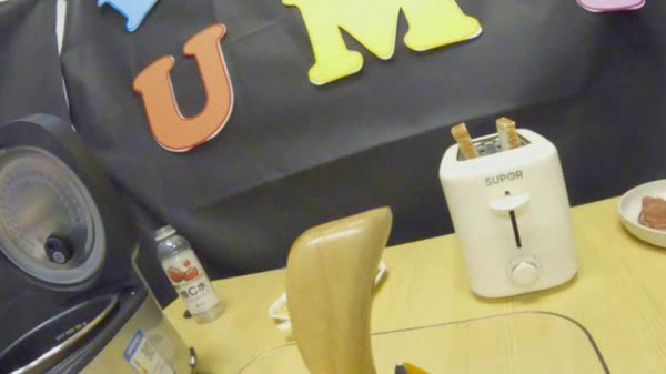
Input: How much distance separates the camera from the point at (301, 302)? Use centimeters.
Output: 9 cm.
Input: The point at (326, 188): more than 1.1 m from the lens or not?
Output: No.
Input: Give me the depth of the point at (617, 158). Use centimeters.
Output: 54 cm.
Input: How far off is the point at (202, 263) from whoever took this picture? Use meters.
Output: 0.87 m.
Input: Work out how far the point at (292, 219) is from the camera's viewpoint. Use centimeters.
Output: 77 cm.
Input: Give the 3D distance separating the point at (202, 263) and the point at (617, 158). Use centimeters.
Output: 100 cm.
